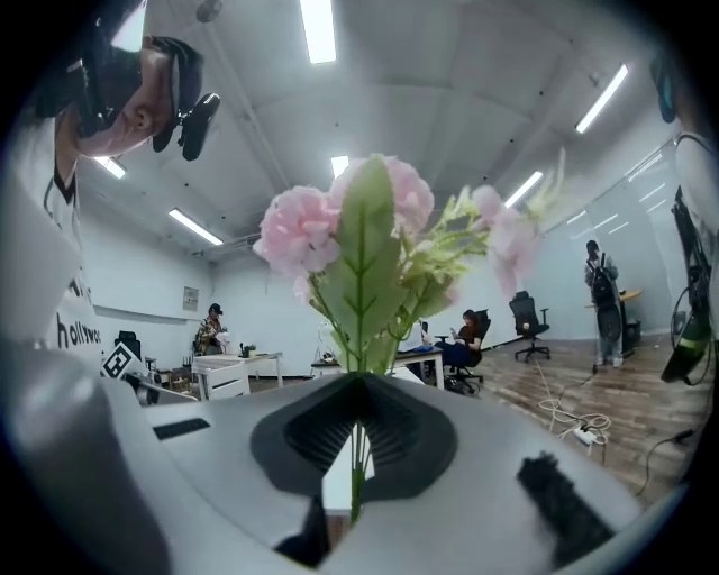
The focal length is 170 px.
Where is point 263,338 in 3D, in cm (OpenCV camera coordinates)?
(-230.5, 118.4, 357.8)

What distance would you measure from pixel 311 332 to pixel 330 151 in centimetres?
352.0

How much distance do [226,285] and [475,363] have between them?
18.456ft

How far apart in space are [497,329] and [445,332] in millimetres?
1389

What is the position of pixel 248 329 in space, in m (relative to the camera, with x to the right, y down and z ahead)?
(-2.734, 1.004, 3.618)

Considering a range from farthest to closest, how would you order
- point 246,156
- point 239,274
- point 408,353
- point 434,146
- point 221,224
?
1. point 239,274
2. point 221,224
3. point 434,146
4. point 246,156
5. point 408,353

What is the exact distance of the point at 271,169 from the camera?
2196 mm

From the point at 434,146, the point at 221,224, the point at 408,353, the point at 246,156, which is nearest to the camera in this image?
the point at 408,353

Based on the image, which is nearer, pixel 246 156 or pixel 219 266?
pixel 246 156

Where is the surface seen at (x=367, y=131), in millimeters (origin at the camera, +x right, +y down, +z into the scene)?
(95, -2377, 2039)

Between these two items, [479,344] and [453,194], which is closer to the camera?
[479,344]

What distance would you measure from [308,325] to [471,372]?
3353 mm

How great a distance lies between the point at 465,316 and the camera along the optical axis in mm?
2317

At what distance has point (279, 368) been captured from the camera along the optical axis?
8.752 feet

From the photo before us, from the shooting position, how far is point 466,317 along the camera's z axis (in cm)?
229.4

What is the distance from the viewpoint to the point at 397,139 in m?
2.224

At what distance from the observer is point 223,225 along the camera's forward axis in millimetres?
2996

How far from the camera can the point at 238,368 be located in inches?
41.21

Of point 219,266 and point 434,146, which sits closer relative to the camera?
point 434,146

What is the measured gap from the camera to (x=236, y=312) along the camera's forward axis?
370.7 cm

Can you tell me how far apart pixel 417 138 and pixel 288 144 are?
2059 mm

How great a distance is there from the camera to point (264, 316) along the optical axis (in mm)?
3693

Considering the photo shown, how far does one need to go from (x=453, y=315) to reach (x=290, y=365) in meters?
3.861
